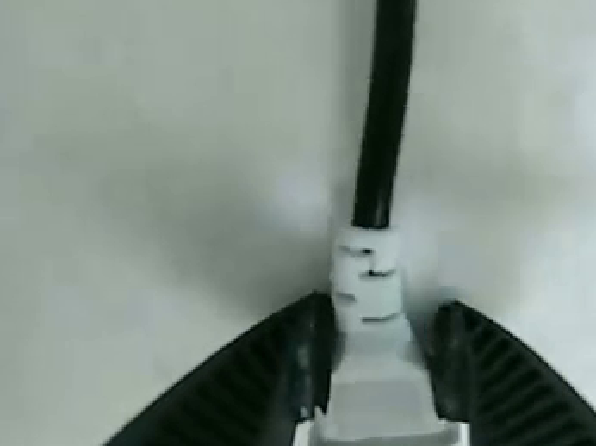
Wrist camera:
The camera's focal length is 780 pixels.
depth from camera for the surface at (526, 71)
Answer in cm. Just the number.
11.2
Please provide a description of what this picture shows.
A white connector with a black cable is positioned between two black, ribbed gripper fingers against a pale, plain background.
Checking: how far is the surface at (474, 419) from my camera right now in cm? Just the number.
10.1
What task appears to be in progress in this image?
The gripper appears to be grasping or handling a cable connector.
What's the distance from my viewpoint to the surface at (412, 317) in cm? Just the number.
13.4
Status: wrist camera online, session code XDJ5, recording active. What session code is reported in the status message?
XDJ5
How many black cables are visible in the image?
There is one black cable visible.
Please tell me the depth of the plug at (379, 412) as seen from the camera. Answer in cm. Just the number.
12.7
